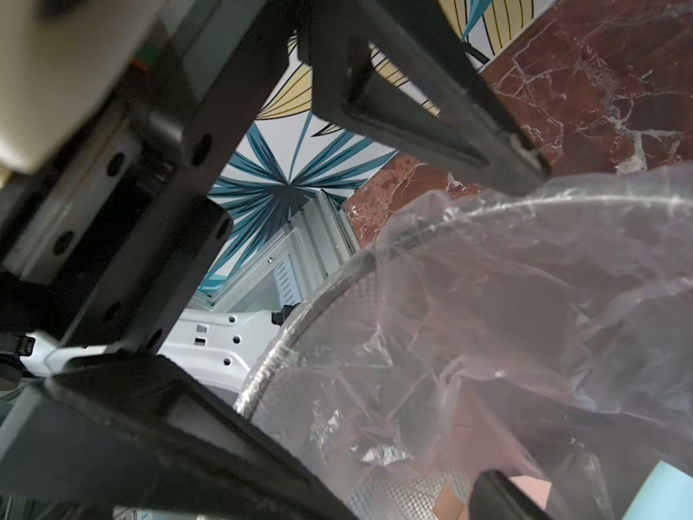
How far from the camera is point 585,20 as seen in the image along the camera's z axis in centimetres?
47.5

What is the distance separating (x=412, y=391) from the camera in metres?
0.198

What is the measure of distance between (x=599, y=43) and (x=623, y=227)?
42.6 cm

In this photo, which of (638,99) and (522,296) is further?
(638,99)

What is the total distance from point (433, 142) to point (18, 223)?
0.360 feet

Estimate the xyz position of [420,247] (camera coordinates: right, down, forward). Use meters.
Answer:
(0.026, -0.005, 0.155)

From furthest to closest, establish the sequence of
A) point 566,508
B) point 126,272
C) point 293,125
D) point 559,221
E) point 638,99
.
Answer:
1. point 293,125
2. point 638,99
3. point 566,508
4. point 559,221
5. point 126,272

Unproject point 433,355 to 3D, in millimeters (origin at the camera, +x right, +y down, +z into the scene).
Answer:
(38, 40, 194)

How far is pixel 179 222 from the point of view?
0.378 feet

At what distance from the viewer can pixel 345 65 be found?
117mm

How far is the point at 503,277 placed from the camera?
0.502 ft

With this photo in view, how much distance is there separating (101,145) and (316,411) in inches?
5.63

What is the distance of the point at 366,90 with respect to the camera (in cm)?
13.7

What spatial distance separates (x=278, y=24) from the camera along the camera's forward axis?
9.7 cm

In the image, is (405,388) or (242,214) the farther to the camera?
(242,214)

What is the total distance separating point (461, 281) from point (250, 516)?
10.6 centimetres

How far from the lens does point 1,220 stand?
7.3 cm

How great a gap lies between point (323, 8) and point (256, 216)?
57.6 centimetres

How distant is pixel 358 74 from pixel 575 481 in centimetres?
27.0

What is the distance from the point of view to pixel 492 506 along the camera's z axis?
0.304ft

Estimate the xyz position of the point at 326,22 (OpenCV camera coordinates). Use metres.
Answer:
(-0.006, -0.058, 0.107)

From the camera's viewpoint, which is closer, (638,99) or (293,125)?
(638,99)

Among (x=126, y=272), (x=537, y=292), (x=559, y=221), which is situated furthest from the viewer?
(x=537, y=292)
